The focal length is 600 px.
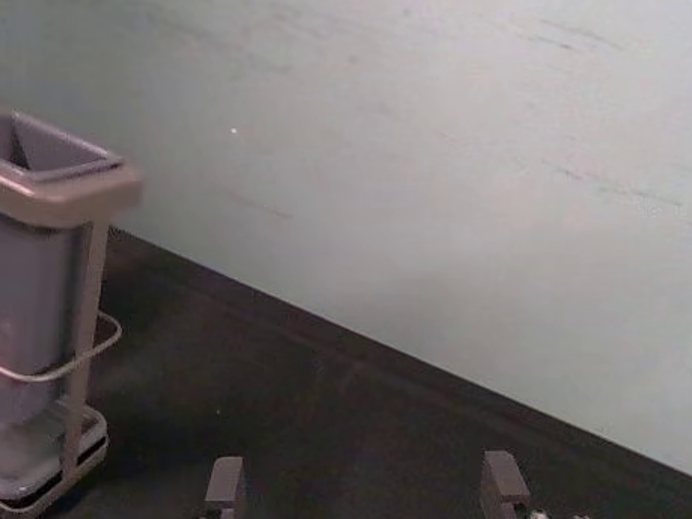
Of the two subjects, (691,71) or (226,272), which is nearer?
(691,71)

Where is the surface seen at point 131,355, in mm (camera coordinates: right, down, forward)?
(-144, 65, 395)

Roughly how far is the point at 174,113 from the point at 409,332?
44.5 centimetres

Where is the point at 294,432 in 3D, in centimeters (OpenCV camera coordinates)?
(-3.3, 11.0, 37.7)

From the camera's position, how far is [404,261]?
79.4 cm

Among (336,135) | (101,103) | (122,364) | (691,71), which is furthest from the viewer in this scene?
(101,103)

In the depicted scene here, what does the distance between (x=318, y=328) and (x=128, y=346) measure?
0.157 metres

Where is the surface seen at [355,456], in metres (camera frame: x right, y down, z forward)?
(0.005, 0.124, 0.375)

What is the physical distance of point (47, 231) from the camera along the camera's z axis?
220 millimetres

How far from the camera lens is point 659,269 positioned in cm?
70.4

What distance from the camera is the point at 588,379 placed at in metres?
0.778

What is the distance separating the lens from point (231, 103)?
2.566ft

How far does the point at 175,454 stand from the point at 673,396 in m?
0.660

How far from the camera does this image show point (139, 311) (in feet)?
1.443

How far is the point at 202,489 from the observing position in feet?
1.036

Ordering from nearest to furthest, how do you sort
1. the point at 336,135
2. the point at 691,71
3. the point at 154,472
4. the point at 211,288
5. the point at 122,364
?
the point at 154,472 → the point at 122,364 → the point at 211,288 → the point at 691,71 → the point at 336,135

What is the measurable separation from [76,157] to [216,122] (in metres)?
0.570

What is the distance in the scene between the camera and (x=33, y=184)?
0.202 m

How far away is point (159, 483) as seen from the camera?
12.20 inches

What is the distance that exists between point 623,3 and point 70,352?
62.9 centimetres

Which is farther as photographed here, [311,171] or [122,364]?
[311,171]

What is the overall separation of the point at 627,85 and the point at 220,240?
1.821 feet

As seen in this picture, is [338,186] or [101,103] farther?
[101,103]
